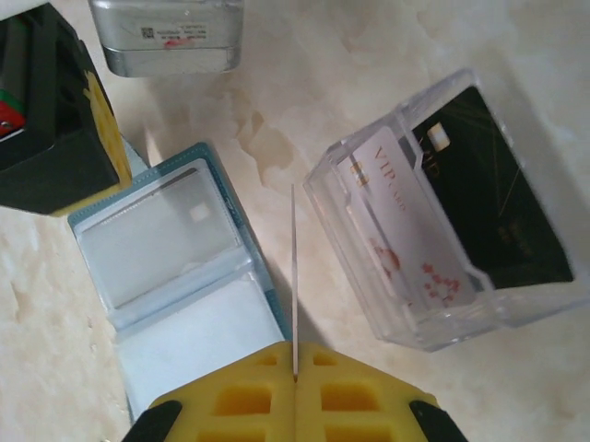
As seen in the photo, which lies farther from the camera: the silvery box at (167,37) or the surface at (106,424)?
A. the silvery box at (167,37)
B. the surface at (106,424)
B.
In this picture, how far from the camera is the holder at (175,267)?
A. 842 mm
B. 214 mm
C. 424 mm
B.
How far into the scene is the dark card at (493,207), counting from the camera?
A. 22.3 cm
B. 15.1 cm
B.
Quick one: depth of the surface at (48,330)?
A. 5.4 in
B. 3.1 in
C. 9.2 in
C.
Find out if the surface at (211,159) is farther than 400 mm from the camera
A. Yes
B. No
B.
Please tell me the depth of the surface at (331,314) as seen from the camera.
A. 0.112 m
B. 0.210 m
B.
